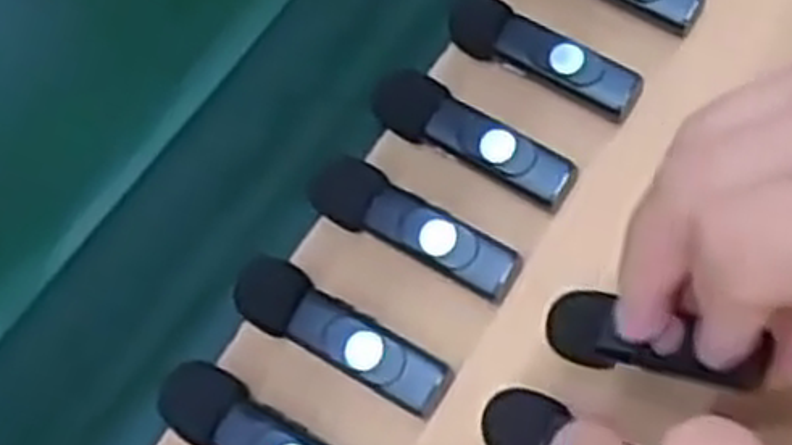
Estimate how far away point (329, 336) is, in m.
0.30
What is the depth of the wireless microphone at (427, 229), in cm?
32.5
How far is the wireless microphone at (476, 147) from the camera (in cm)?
33.6
